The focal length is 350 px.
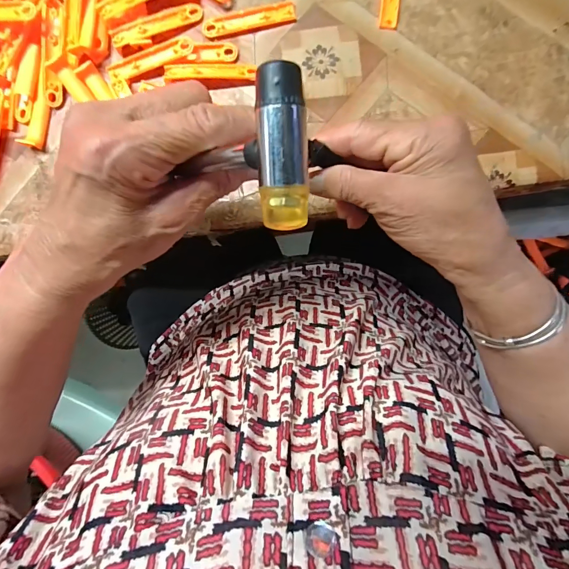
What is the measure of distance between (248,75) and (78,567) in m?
0.319

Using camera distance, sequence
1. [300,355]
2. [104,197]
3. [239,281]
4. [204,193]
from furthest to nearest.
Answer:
[239,281], [300,355], [204,193], [104,197]

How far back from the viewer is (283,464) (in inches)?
7.54

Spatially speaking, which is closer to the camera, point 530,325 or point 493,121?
point 530,325

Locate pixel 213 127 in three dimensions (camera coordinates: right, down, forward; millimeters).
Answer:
(-31, -70, 150)

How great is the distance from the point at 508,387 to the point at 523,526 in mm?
116

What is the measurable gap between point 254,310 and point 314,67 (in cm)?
20.9

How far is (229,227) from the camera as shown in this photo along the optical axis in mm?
295

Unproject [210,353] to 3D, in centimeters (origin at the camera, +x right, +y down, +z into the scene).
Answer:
(-5.8, 5.2, 28.4)

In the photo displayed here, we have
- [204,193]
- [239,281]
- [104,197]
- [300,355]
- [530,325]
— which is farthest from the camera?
[239,281]

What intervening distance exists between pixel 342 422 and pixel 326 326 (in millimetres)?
91

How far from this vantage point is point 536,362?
0.742ft

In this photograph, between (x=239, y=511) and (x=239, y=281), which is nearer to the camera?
(x=239, y=511)

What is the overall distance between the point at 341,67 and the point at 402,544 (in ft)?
1.013

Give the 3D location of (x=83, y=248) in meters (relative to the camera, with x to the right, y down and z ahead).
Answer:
(-0.094, -0.018, 0.166)

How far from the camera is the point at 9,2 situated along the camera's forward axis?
0.263 m

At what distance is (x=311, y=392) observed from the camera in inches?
9.29

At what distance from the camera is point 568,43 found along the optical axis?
0.262 m

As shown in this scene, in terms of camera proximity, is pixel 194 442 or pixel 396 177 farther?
pixel 194 442

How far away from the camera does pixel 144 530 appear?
17.7 centimetres

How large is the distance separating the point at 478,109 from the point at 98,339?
971mm

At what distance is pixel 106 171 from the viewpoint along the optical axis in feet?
0.465

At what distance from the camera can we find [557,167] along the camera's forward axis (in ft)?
0.901
